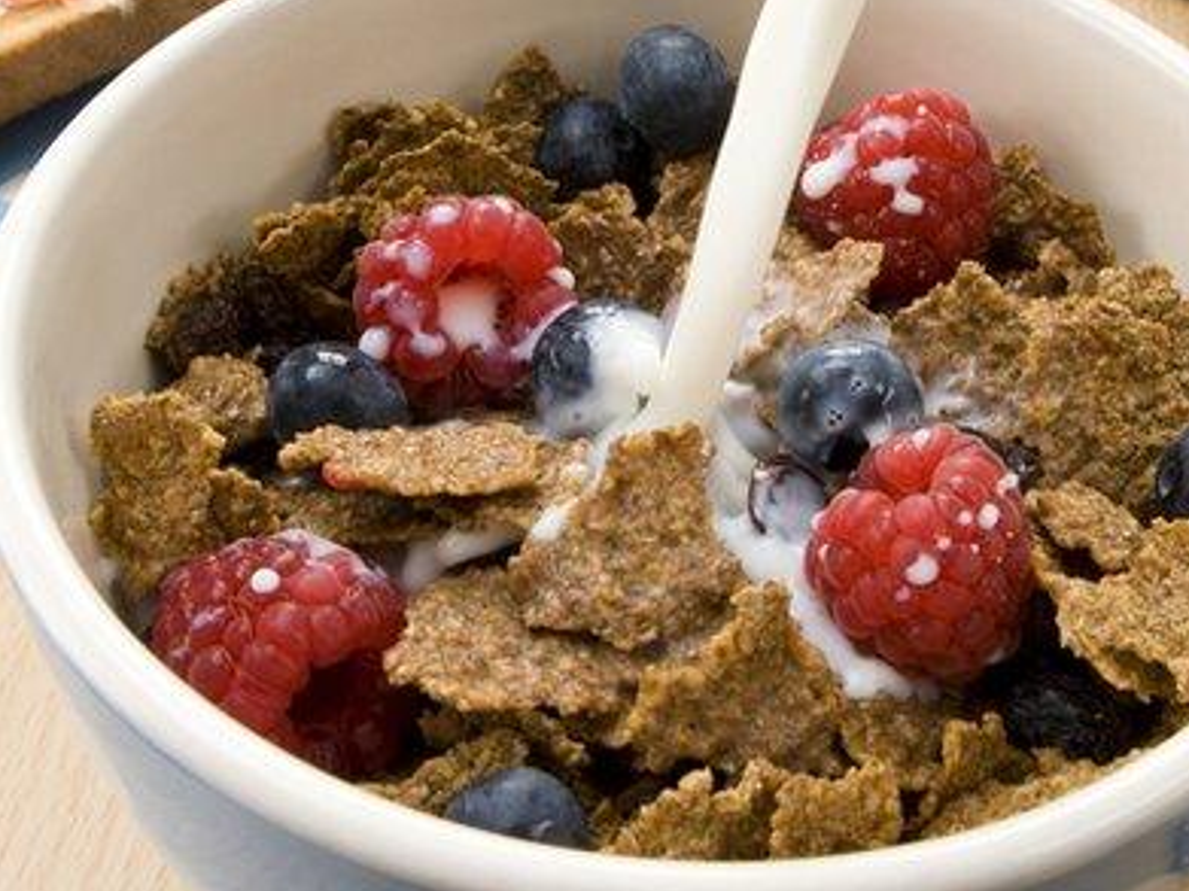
the raspberry seen at (925, 554) span across:
2.4 centimetres.
the raspberry seen at (925, 554) distance from viewpoint:
29.0 centimetres.
